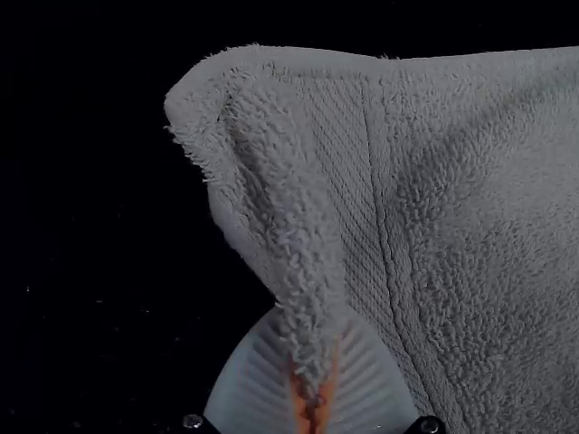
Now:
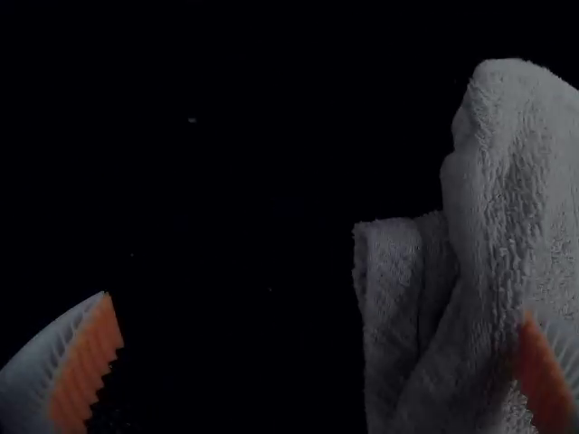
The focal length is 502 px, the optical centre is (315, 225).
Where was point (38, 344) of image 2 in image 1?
on the gripper
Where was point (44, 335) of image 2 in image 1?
on the gripper
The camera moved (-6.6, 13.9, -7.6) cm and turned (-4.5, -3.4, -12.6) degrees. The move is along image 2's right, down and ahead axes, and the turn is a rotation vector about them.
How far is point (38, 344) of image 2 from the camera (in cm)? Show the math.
In image 1: it moves with the camera, so can't triangulate
Depth by eye ≈ 9.9 cm
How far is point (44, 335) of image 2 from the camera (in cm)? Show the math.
In image 1: it moves with the camera, so can't triangulate
Depth by eye ≈ 10.2 cm
